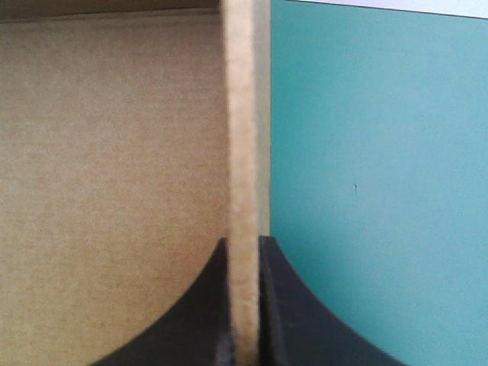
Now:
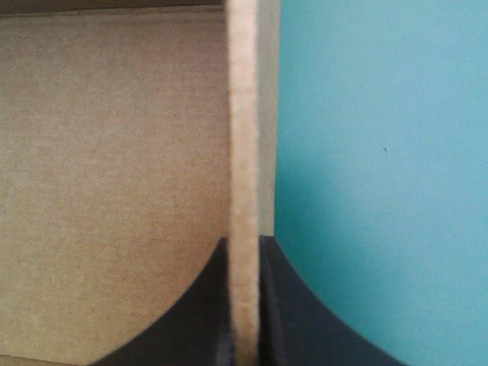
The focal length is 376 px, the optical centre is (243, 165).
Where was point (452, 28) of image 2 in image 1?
[415, 94]
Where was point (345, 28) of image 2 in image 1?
[332, 85]
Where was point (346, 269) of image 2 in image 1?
[305, 275]
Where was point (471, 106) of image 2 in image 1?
[422, 157]
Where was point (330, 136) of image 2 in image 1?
[308, 167]
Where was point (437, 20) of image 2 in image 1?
[404, 87]
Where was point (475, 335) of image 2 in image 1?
[402, 342]
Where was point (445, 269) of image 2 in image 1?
[384, 285]
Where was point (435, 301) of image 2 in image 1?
[373, 310]
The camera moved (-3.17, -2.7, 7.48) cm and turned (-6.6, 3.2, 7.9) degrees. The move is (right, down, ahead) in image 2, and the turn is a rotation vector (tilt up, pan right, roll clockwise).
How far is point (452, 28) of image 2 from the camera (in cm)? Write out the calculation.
Same point in image 1: (415, 94)
Lens distortion: small
With the camera's turn undone = (415, 94) rotated by (6.6, -3.2, -7.9) degrees = (381, 28)
Shift in x = 381 − 452 = -71 px
Pixels from centre = 381 − 243 = 138 px
Depth = (focal length × move right − pixels from centre × move ahead) ÷ shift = (376 × (-3.17) − 138 × 7.48) ÷ (-71) = (-1191.92 − 1032.24) ÷ (-71) = -2224.16 ÷ (-71) = 31.3 cm
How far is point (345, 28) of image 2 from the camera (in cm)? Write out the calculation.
Same point in image 1: (332, 85)
Lens distortion: small
With the camera's turn undone = (332, 85) rotated by (6.6, -3.2, -7.9) degrees = (298, 29)
Shift in x = 298 − 345 = -47 px
Pixels from centre = 298 − 243 = 55 px
Depth = (focal length × move right − pixels from centre × move ahead) ÷ shift = (376 × (-3.17) − 55 × 7.48) ÷ (-47) = (-1191.92 − 411.4) ÷ (-47) = -1603.32 ÷ (-47) = 34.1 cm
